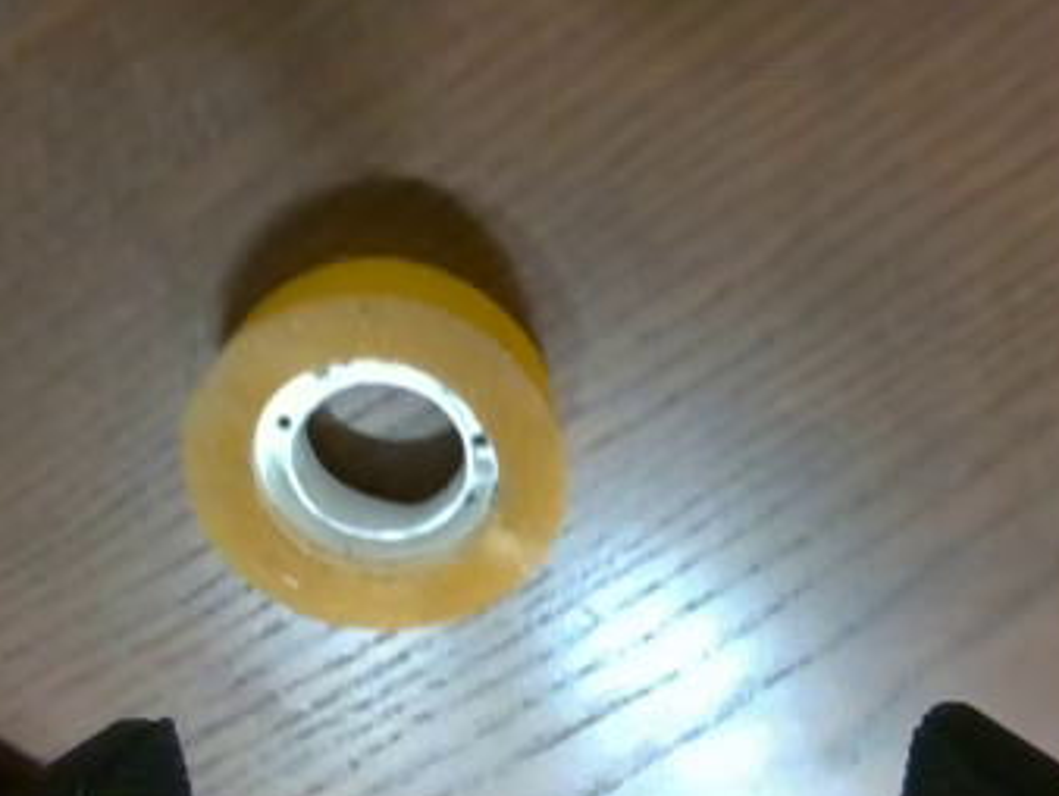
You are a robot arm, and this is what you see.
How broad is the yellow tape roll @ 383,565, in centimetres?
About 5 centimetres.
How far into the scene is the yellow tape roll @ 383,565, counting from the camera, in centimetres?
Close to 16 centimetres.
